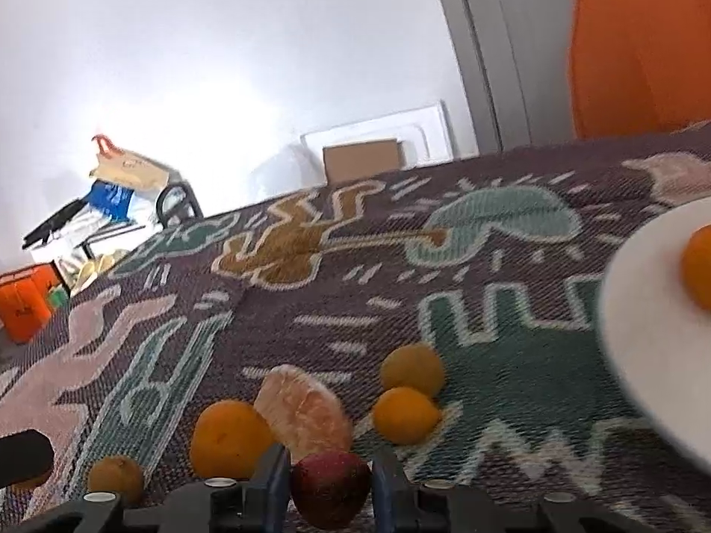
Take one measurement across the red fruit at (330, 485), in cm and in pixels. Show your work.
True size ≈ 1.8 cm
Endpoints: (330, 450), (330, 529)
Size in the image = 529 - 450 = 79 px
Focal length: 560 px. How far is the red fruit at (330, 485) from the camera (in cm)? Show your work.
Depth = focal length × true size / size in the image = 560 × 1.8 / 79 = 12.8 cm
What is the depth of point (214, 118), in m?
1.779
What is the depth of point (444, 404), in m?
0.239
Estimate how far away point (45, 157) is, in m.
2.013
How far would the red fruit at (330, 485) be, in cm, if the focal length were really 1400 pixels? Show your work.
Depth = focal length × true size / size in the image = 1400 × 1.8 / 79 = 31.9 cm
